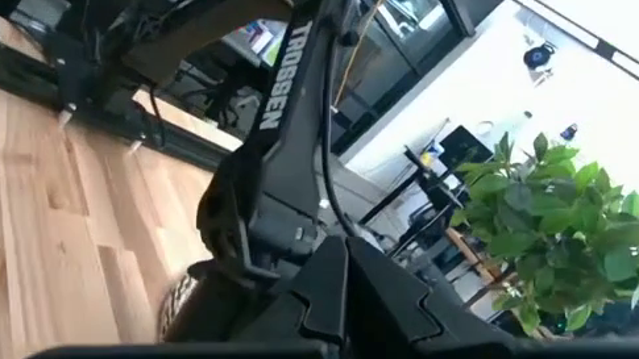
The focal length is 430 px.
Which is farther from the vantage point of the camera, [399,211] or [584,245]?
[399,211]

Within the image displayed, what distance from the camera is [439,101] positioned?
4.891 m

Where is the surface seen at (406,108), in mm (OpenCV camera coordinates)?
(1007, -827, 4972)

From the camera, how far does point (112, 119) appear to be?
0.590 m

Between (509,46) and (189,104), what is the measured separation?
3.455 meters

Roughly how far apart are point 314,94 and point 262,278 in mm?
134

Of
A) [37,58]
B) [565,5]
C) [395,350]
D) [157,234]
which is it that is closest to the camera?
[395,350]

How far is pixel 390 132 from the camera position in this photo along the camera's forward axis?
5072 mm

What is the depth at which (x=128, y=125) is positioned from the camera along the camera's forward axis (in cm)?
61.1

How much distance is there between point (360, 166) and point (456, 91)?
1391 mm

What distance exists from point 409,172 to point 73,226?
4.765m

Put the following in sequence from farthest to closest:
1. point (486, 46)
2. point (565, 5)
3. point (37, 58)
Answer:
point (486, 46), point (565, 5), point (37, 58)

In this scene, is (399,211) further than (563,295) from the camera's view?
Yes

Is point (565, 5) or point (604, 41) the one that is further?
point (565, 5)

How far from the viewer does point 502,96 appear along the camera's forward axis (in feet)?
15.401

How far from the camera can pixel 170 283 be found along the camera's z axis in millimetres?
476

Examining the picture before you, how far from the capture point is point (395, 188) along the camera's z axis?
503.7cm

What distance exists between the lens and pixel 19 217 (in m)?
0.382

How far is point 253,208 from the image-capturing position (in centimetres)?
26.8

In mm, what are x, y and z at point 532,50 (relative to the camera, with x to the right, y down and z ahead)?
(2277, -1380, 4573)

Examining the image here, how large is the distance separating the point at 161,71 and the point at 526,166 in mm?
459

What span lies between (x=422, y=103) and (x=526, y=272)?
15.357ft

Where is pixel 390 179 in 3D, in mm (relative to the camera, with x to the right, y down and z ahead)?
(850, -1, 5138)
